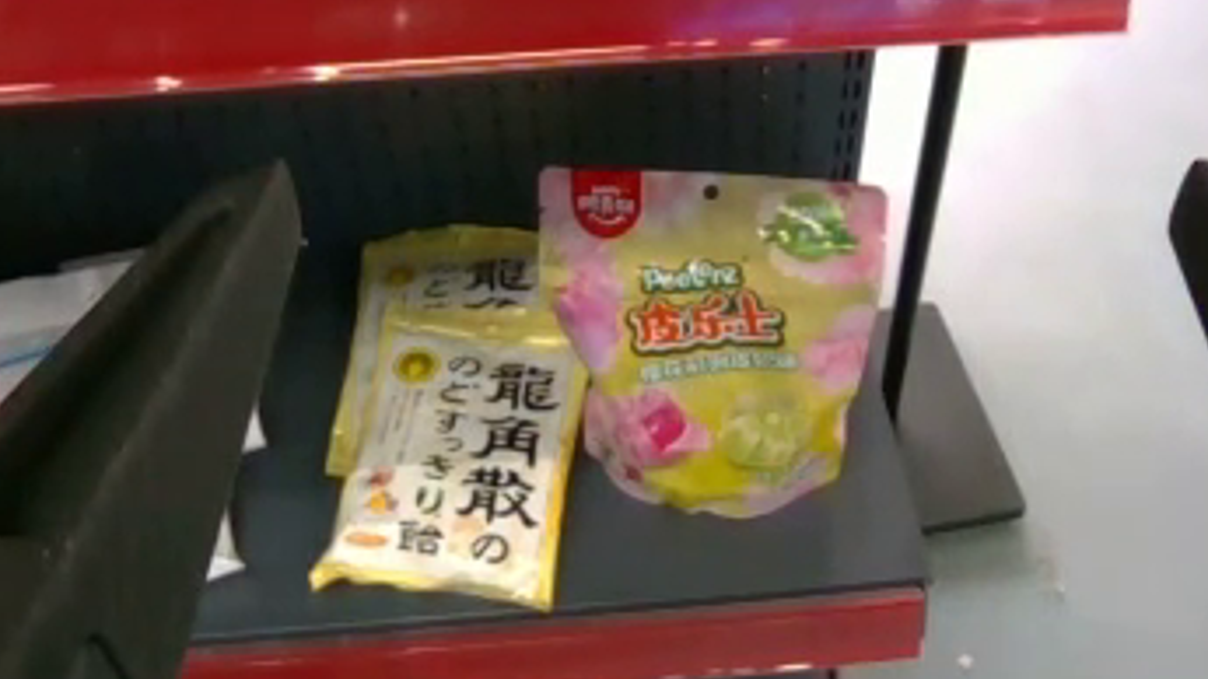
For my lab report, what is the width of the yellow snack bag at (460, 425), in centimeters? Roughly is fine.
12 centimeters.
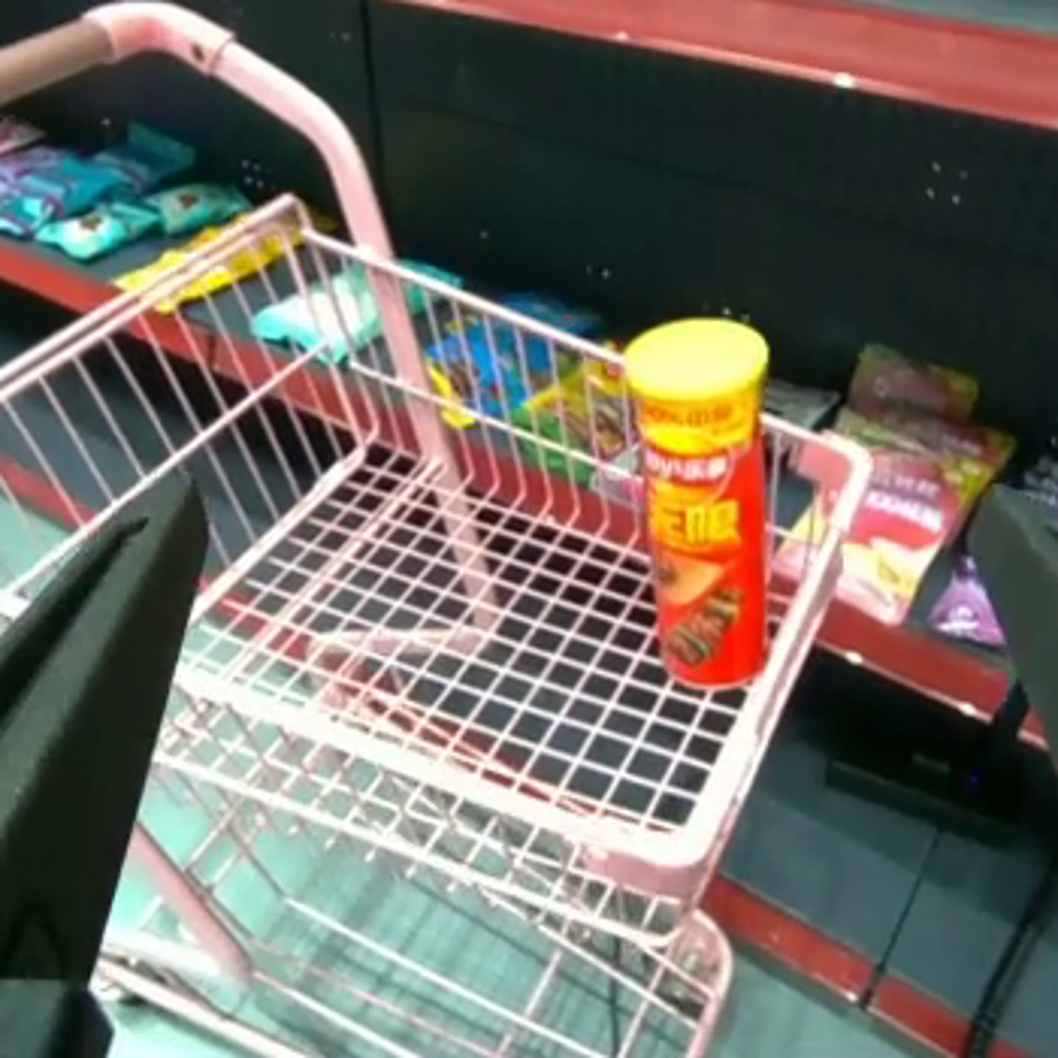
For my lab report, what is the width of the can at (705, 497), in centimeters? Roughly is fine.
6 centimeters.
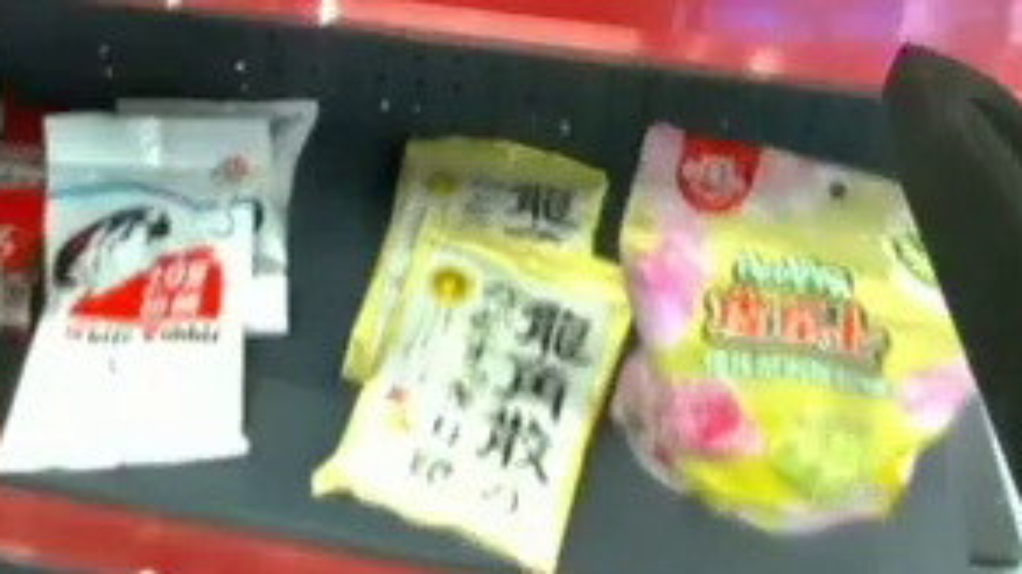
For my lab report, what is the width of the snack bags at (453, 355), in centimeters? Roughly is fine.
12 centimeters.
